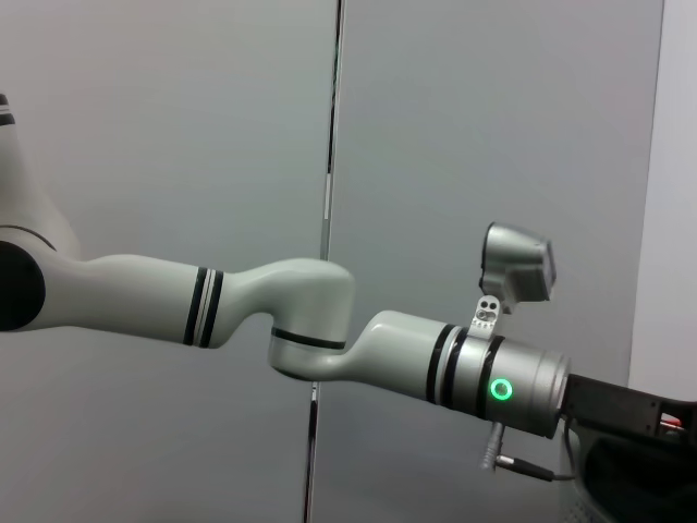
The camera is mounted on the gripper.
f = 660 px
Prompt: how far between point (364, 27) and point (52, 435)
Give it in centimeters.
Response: About 56.6 cm

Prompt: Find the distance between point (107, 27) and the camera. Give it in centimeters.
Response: About 72.4 cm

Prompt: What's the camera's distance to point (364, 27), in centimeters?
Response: About 76.0 cm

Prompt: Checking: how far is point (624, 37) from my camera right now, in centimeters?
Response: About 80.4 cm

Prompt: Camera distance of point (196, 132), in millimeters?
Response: About 736 mm

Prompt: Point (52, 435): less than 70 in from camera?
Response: Yes

